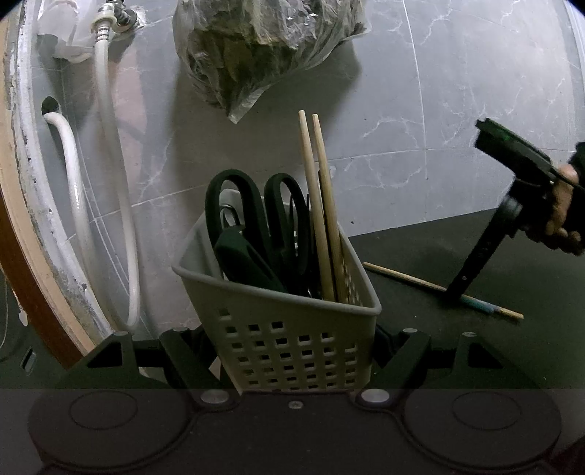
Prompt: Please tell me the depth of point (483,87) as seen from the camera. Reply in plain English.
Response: The depth of point (483,87) is 38.1 centimeters.

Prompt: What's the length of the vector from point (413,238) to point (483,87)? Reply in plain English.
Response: The 3D distance between point (413,238) and point (483,87) comes to 36.0 centimeters.

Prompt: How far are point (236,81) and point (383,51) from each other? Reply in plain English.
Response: The Euclidean distance from point (236,81) to point (383,51) measures 27.9 centimeters.

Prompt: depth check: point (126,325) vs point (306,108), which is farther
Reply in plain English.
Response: Of point (126,325) and point (306,108), the one sitting further away is point (306,108).

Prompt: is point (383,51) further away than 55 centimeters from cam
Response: no

